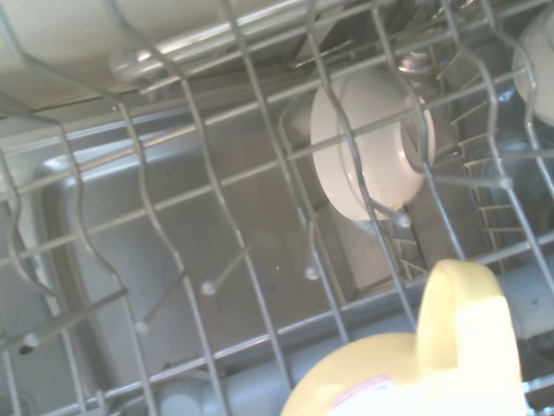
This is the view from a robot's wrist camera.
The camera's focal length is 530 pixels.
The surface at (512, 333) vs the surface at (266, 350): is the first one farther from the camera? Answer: no
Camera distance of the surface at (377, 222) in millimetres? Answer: 260 mm
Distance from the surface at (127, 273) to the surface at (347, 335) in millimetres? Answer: 307 mm
